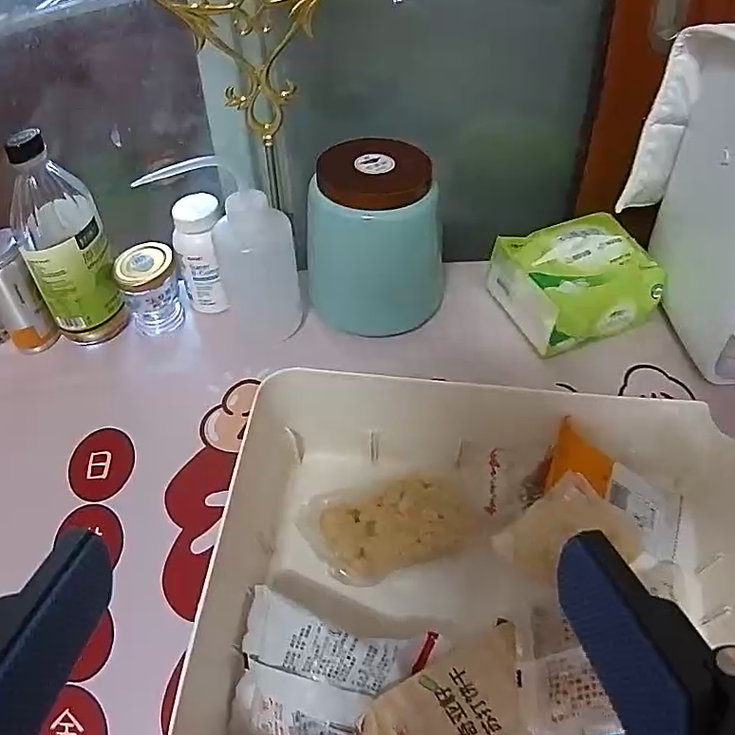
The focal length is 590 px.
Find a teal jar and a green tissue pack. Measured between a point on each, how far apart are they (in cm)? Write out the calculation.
Teal jar: pixel (375, 242), depth ≈ 41.1 cm
Green tissue pack: pixel (579, 280), depth ≈ 42.5 cm
Gap in the image plane ≈ 16.5 cm
Depth gap = 42.5 - 41.1 = 1.4 cm
Distance = √(gap in the image plane² + depth gap²) = √(16.5² + 1.4²) = 16.6 cm
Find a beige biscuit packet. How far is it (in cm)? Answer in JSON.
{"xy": [451, 722], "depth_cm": 26.1}
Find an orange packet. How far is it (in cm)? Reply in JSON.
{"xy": [579, 461], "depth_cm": 32.6}
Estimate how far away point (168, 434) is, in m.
0.435
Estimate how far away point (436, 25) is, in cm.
40.0
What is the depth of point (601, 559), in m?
0.096
